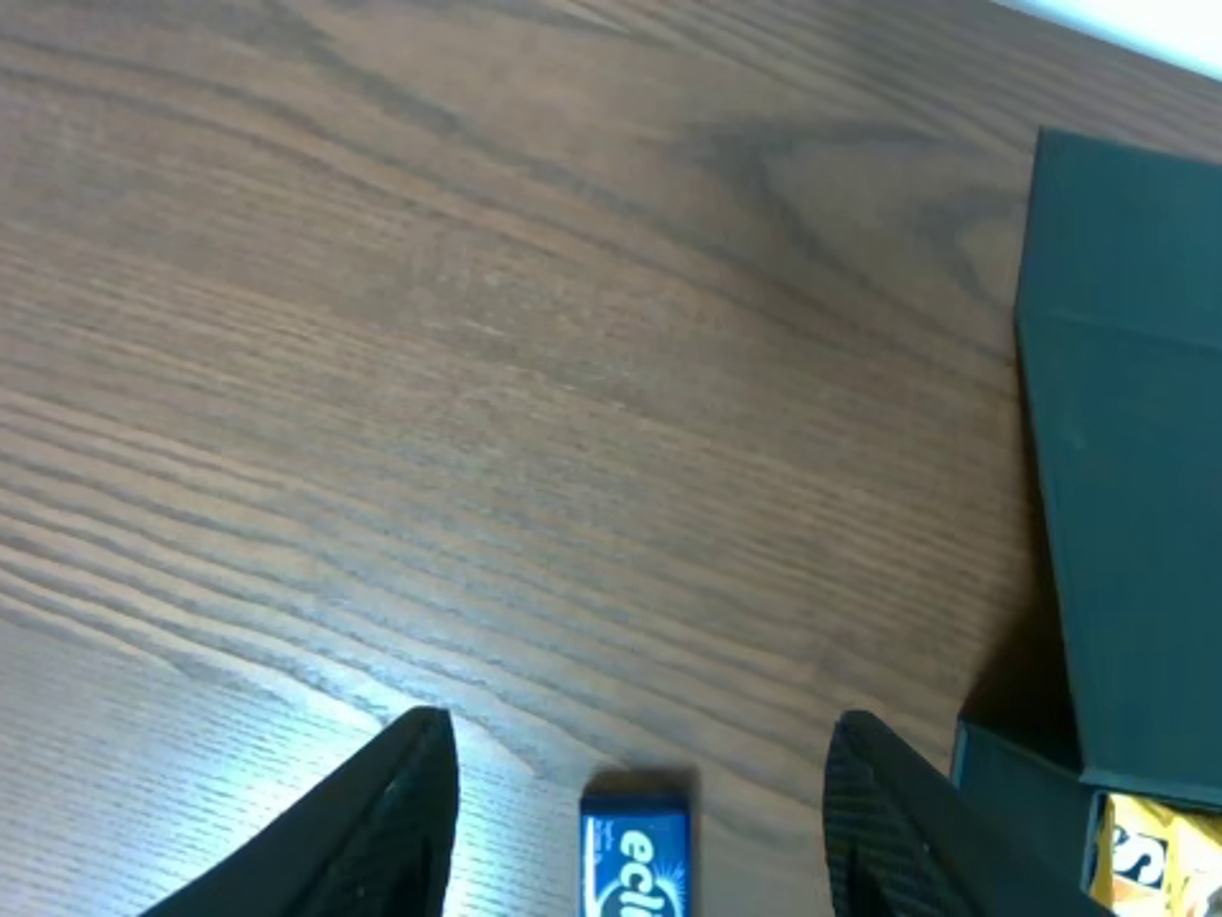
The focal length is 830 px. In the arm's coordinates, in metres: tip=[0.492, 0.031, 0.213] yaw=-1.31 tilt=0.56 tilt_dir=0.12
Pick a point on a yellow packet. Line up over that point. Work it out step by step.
Yellow packet: at (1192, 864)
Spot straight below the gripper: (580, 605)
Offset right in the image ≈ 0.195 m
Offset up in the image ≈ -0.078 m
Image right, in the arm's axes = (cos(yaw), sin(yaw)) = (cos(-1.31), sin(-1.31)) = (0.258, -0.966)
Image up, in the arm's axes = (-sin(yaw), cos(yaw)) = (0.966, 0.258)
Move = offset right × image right + offset up × image up = 0.195 × (0.258, -0.966) + (-0.078) × (0.966, 0.258) = (-0.025, -0.208) m
New position = tip + move = (0.492, 0.031) + (-0.025, -0.208) = (0.467, -0.177) m
Length of the move = √((-0.025)² + (-0.208)²) = 0.209 m
Lined up before moving (within 0.02 m)? 0.209 ≥ 0.02, so no
